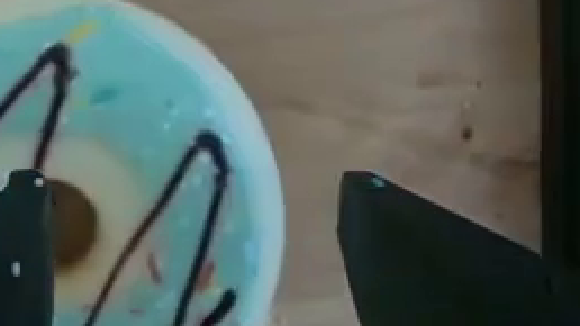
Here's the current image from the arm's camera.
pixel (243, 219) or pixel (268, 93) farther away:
pixel (268, 93)
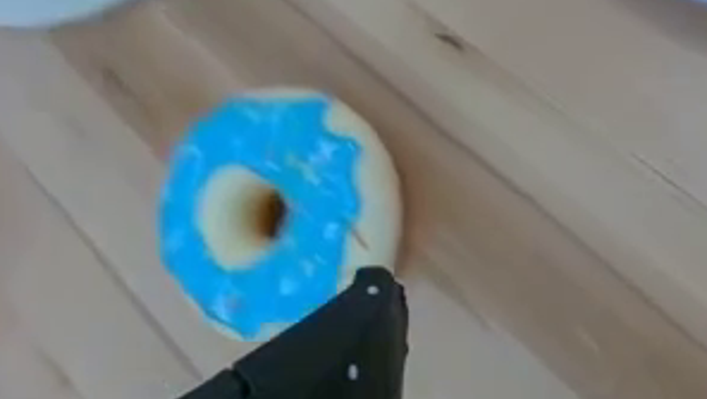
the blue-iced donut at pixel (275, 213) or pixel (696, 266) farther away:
blue-iced donut at pixel (275, 213)
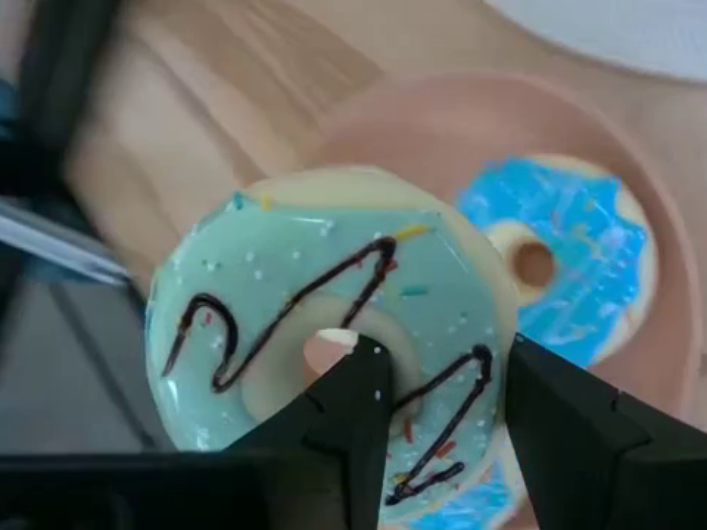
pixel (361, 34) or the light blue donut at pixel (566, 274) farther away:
pixel (361, 34)
